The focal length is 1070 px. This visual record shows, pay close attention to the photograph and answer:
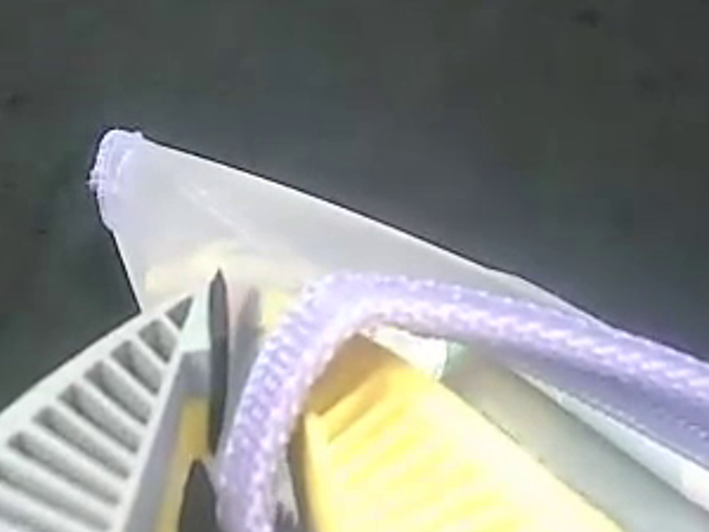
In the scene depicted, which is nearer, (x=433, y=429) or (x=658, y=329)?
(x=433, y=429)

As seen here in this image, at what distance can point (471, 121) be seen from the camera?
13.05 inches

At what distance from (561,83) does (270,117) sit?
3.79 inches

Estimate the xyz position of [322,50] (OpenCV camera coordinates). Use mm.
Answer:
(-10, -67, 329)

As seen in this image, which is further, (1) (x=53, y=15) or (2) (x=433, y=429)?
(1) (x=53, y=15)

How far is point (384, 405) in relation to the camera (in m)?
0.11

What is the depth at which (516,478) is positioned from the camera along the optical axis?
0.10 metres

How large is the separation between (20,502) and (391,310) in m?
0.04

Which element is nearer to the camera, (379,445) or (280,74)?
(379,445)

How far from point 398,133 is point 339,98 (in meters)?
0.02

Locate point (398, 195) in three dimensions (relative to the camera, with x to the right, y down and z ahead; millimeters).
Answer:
(13, -21, 318)

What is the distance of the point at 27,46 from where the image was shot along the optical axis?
309 mm

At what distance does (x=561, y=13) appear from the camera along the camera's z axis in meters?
0.35

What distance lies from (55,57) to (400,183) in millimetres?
108

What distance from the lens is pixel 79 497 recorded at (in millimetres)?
97

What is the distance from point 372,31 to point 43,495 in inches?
10.15

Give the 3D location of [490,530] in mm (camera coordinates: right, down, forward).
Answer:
(12, 22, 95)

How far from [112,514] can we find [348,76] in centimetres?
24.6

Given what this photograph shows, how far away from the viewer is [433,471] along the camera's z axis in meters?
0.10

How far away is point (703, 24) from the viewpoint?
361mm

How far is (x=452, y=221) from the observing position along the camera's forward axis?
0.32 meters
